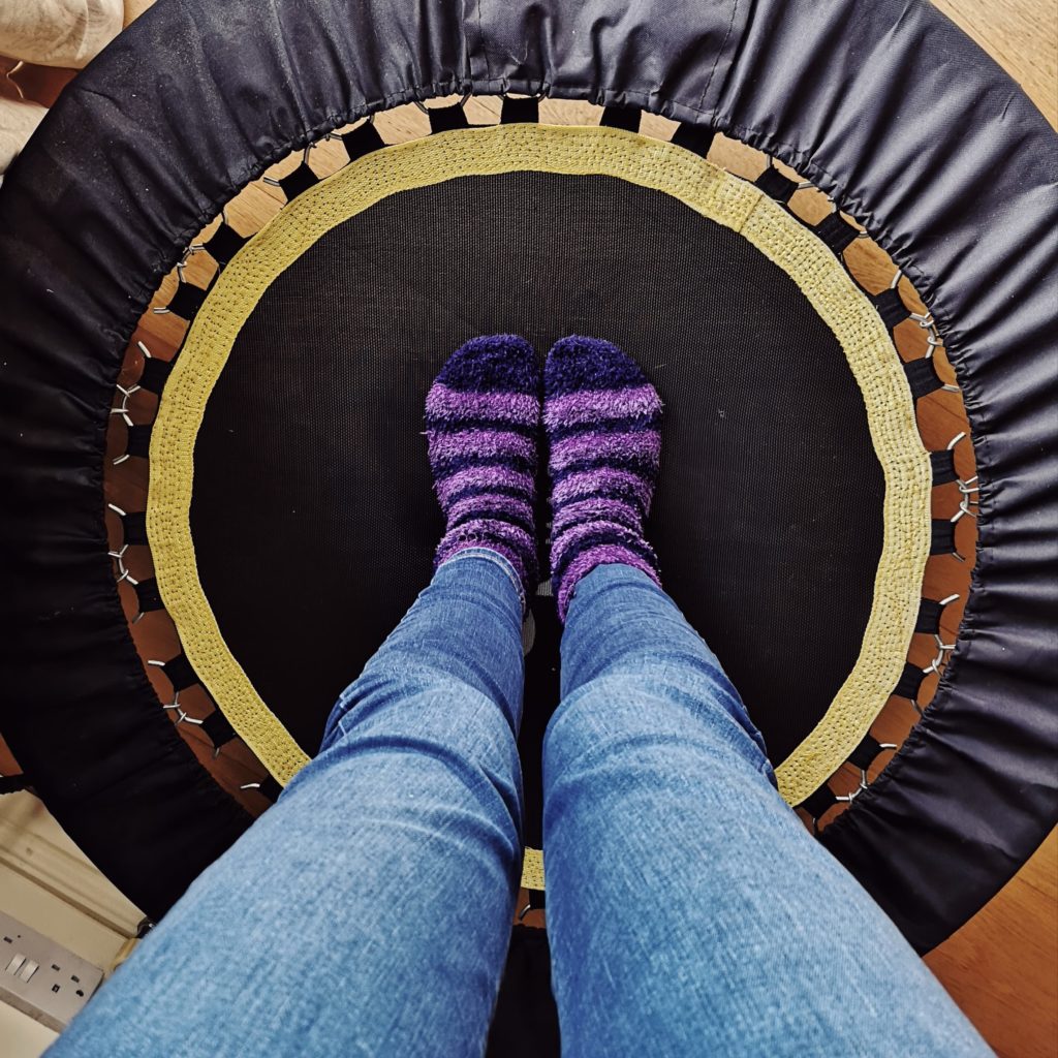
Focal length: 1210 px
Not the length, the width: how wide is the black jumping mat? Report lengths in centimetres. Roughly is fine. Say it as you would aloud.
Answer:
Fifty-nine centimetres
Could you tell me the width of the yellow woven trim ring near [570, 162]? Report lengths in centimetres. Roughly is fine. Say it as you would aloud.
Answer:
Sixty-four centimetres
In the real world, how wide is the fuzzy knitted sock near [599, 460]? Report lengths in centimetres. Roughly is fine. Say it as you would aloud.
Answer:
Nine centimetres
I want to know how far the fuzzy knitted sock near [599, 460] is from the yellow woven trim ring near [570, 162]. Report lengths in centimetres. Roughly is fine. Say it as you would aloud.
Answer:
Twenty-six centimetres
